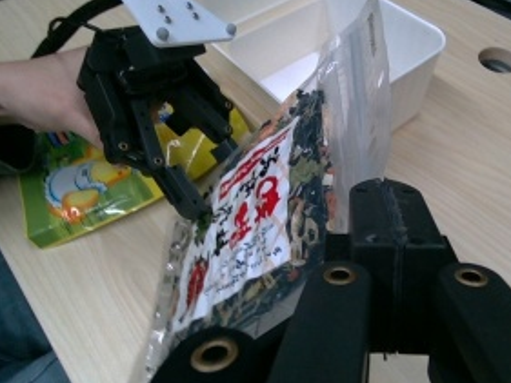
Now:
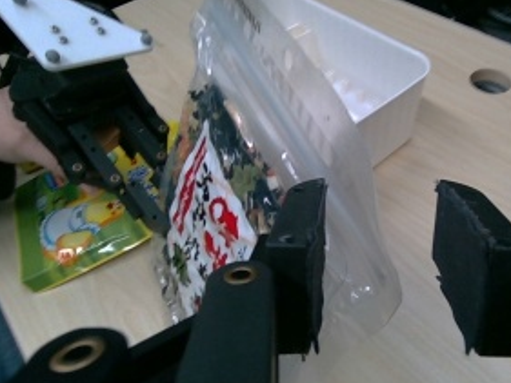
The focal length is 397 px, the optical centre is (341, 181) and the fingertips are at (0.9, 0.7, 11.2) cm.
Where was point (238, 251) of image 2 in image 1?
[264, 227]
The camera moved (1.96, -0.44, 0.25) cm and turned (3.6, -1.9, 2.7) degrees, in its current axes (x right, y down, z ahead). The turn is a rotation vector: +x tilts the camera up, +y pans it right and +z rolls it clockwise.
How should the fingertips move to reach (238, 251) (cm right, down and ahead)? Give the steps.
Match in image 1: (264, 227)
Lens distortion: small
Corrected for the turn = (264, 227) rotated by (-3.6, 1.9, -2.7) degrees = (280, 255)
Disparity in x = 280 − 238 = 42 px
Pixels from centre = 280 − 341 = -61 px
Depth = (focal length × move right − pixels from centre × move ahead) ÷ disparity = (397 × 1.96 − (-61) × 0.25) ÷ 42 = (778.12 − (-15.25)) ÷ 42 = 793.37 ÷ 42 = 18.9 cm
Right of the camera = (x − centre x) × depth ÷ focal length = (238 − 341) × 18.9 ÷ 397 = -4.9 cm
Down from the camera = (y − centre y) × depth ÷ focal length = (251 − 181) × 18.9 ÷ 397 = 3.3 cm
Offset = (right, down, depth) − fingertips = (-4.9, 3.3, 18.9) − (0.9, 0.7, 11.2) = (-5.8, 2.6, 7.7) cm
Would the fingertips close on that exact spot? no
